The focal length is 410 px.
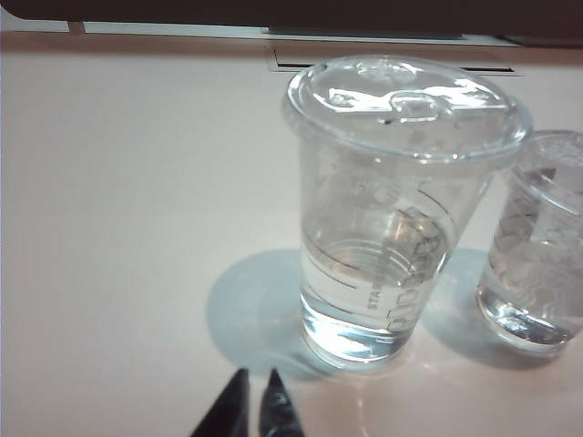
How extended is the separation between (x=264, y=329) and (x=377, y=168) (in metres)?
0.146

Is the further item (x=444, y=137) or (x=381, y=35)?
(x=381, y=35)

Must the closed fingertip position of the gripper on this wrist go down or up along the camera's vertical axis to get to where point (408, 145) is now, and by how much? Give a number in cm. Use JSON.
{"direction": "up", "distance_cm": 6.2}

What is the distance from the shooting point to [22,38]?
2.096ft

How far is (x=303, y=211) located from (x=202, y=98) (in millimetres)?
371

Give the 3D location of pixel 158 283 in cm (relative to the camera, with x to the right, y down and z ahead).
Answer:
(-9.2, 4.2, 27.3)

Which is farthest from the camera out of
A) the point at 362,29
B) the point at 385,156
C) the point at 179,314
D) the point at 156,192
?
the point at 362,29

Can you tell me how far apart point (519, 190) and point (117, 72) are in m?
0.526

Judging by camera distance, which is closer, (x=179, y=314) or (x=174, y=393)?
(x=174, y=393)

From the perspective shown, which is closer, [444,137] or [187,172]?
[444,137]

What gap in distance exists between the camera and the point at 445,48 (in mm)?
728

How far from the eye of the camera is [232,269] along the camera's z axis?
288 millimetres

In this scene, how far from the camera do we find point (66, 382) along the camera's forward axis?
21.6cm

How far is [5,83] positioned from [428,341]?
563mm

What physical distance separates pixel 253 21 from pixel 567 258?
0.638m

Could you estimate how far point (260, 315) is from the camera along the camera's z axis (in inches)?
10.15

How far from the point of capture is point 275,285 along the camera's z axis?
27.8 centimetres

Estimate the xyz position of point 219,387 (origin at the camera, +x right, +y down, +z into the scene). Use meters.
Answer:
(-0.042, 0.089, 0.220)

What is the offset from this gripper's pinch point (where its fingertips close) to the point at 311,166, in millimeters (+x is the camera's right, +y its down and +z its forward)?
(14, -59, 64)

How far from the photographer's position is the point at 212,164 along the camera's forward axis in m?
0.392

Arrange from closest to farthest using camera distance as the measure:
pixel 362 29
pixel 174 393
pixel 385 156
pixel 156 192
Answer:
pixel 385 156 < pixel 174 393 < pixel 156 192 < pixel 362 29

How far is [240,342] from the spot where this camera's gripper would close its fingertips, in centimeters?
15.3

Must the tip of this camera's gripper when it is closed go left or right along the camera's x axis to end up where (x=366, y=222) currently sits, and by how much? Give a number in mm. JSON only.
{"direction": "right", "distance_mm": 35}

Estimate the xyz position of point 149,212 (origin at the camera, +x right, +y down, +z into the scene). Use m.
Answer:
(-0.119, -0.006, 0.330)

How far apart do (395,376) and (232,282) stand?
11.8cm

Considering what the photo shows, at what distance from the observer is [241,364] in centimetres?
23.1

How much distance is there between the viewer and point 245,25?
0.693m
